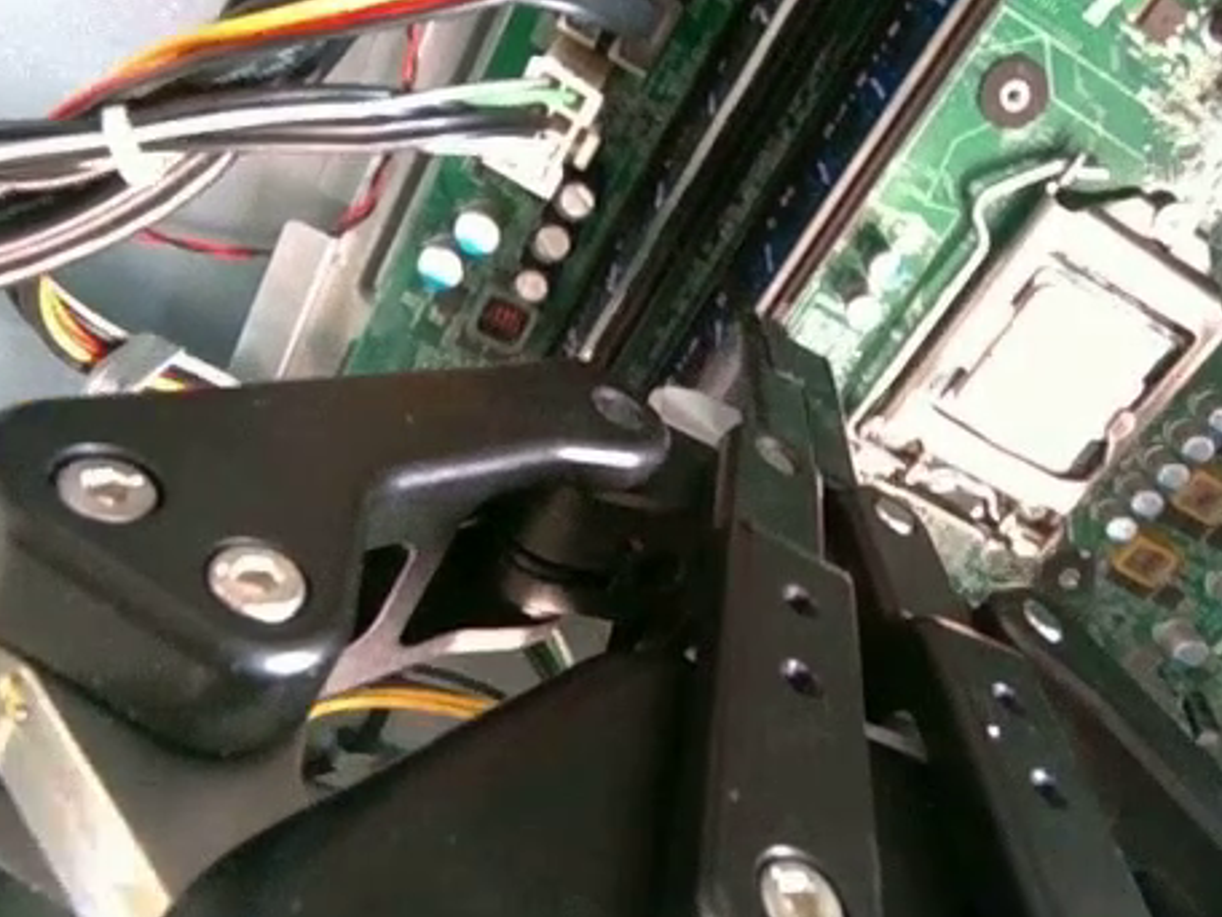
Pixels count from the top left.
> How wide is the processor socket where the fingers would close on it in inches? Answer in JSON.
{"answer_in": 2.2}
